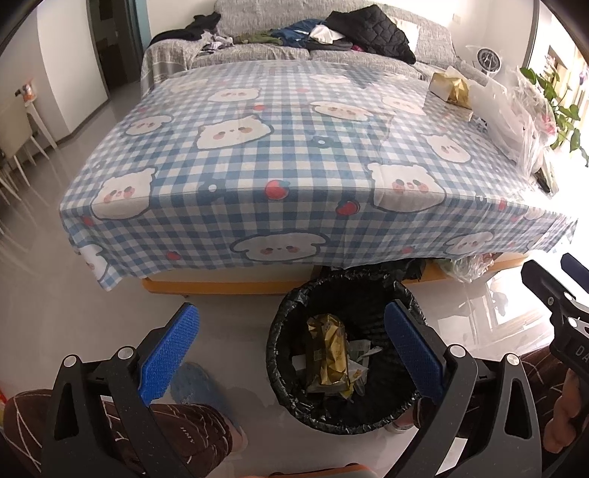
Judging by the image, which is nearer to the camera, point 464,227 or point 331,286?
point 464,227

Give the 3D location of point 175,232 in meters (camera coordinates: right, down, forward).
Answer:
(-0.147, -0.008, 0.260)

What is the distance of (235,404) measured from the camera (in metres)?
0.47

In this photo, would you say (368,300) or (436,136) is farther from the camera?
(368,300)

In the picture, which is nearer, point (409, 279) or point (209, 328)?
point (409, 279)

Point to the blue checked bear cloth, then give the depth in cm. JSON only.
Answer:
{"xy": [293, 146], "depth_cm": 26.1}

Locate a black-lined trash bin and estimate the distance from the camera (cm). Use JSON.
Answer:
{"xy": [293, 399], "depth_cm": 27.7}

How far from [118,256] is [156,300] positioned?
394 millimetres

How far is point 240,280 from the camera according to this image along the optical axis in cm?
46.3

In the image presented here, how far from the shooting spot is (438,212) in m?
0.26

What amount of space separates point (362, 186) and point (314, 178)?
0.05 m

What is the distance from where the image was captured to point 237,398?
478mm

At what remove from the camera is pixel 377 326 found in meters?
0.47

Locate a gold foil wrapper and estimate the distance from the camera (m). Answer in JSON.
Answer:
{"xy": [326, 352], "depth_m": 0.419}

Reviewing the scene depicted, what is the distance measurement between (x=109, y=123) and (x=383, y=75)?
93.23 inches

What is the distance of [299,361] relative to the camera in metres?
0.47

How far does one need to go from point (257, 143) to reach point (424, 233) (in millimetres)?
257

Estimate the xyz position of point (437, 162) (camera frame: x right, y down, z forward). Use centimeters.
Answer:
(20.3, -10.9, 27.0)

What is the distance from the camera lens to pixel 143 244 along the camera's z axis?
0.907 ft

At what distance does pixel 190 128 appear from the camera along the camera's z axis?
291 mm
